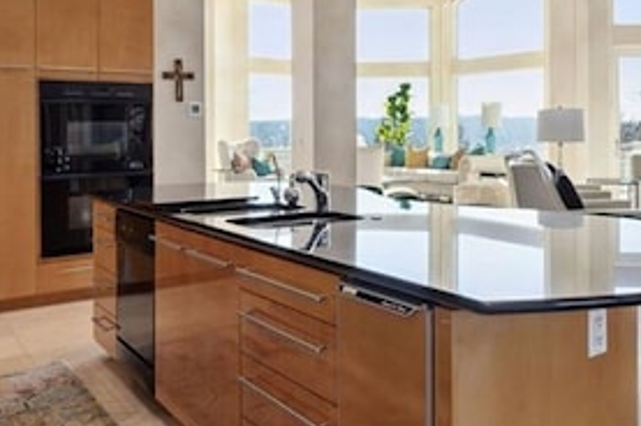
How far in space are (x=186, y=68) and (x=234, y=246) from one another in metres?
3.80

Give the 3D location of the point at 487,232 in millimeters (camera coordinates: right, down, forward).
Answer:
(525, 61, 2215)

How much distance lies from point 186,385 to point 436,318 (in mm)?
1537

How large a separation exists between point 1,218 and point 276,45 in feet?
23.9

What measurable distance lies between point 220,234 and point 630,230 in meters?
1.29

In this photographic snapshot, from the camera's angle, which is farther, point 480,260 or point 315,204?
point 315,204

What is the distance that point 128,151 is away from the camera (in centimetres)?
541

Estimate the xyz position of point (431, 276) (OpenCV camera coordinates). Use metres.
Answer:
(0.24, 0.14, 1.56)

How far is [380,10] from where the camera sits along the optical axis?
38.7 ft

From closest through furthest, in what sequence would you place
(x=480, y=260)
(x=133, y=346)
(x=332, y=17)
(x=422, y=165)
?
(x=480, y=260), (x=133, y=346), (x=332, y=17), (x=422, y=165)

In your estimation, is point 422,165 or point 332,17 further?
point 422,165

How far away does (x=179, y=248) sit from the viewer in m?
2.77

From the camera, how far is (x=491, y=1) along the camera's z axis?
35.2ft

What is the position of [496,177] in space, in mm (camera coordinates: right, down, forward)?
(2497, -502, 9923)

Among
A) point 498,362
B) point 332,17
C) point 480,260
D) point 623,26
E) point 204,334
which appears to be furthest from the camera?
point 623,26

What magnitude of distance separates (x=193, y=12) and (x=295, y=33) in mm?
1240

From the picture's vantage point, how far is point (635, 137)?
860 cm

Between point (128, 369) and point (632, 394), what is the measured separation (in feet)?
8.70

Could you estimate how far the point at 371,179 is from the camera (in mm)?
8185

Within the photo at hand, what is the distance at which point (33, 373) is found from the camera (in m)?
3.83

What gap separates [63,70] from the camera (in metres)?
5.13

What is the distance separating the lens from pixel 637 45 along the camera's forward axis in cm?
835
